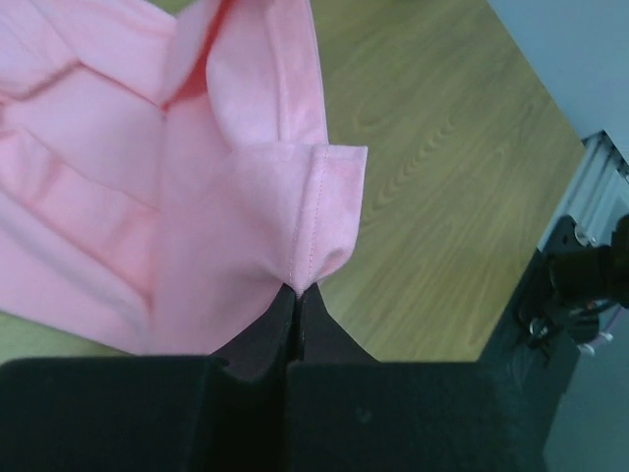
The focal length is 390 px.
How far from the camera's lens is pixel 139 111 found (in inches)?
10.93

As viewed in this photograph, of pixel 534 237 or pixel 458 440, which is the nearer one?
pixel 458 440

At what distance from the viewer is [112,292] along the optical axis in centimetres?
24.0

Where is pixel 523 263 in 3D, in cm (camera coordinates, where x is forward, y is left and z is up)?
(46.4, -25.0, -2.6)

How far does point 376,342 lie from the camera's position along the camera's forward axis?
13.16 inches

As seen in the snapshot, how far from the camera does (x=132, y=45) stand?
0.286m

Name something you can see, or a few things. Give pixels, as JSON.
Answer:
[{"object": "cloth", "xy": [237, 167]}]

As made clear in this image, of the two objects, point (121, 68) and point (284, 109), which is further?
point (121, 68)

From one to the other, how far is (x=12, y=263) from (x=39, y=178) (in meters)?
0.054

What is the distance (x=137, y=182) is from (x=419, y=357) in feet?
0.914

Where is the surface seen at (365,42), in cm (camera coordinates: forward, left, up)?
(41.7, -5.2, 21.7)

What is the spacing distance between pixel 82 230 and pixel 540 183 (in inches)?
21.33

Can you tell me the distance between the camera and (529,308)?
17.34 inches

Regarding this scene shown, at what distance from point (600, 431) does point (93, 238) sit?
56.7 centimetres

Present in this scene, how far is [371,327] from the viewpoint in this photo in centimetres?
33.6

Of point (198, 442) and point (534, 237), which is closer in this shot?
point (198, 442)

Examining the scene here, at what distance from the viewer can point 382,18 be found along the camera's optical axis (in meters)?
0.442

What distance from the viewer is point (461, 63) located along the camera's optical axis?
49.9 cm
